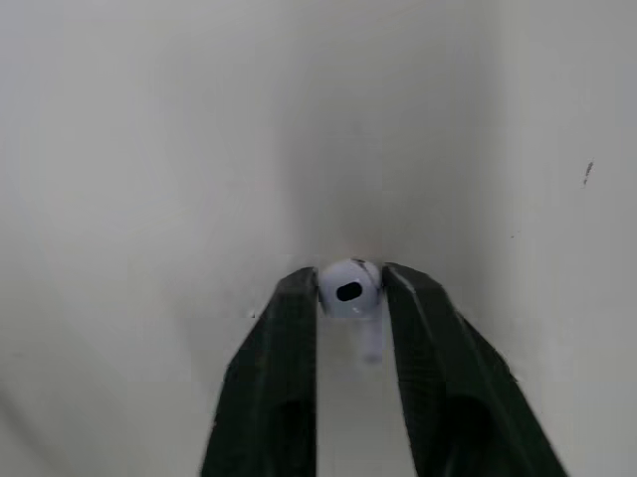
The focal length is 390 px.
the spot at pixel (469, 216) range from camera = 101 millimetres
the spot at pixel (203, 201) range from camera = 101 millimetres
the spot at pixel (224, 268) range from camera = 108 millimetres
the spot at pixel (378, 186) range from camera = 99 millimetres
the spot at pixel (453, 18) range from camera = 84 millimetres
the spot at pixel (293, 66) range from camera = 87 millimetres
